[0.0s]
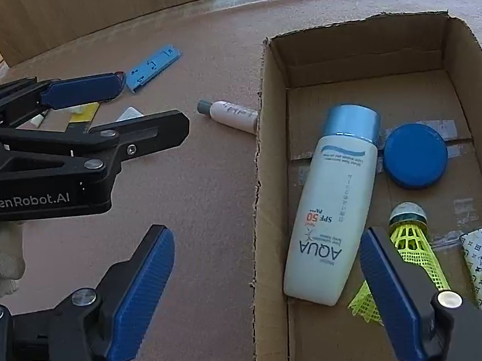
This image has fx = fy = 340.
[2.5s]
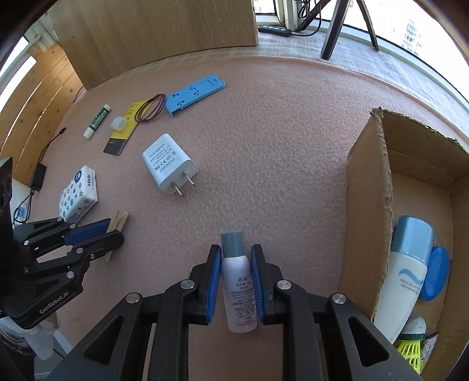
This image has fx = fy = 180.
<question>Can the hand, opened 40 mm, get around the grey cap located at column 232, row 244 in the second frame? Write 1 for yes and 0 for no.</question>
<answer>1</answer>
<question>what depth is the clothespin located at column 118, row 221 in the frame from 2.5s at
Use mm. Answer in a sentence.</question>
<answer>From where the picture was taken, the clothespin located at column 118, row 221 in the frame from 2.5s is about 164 mm away.</answer>
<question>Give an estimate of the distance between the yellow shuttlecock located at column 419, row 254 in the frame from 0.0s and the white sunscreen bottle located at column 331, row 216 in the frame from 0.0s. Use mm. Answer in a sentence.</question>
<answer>The segment joining the yellow shuttlecock located at column 419, row 254 in the frame from 0.0s and the white sunscreen bottle located at column 331, row 216 in the frame from 0.0s has a length of 62 mm.</answer>
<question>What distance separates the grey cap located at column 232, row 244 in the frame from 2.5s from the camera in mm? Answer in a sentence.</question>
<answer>From where the picture was taken, the grey cap located at column 232, row 244 in the frame from 2.5s is about 117 mm away.</answer>
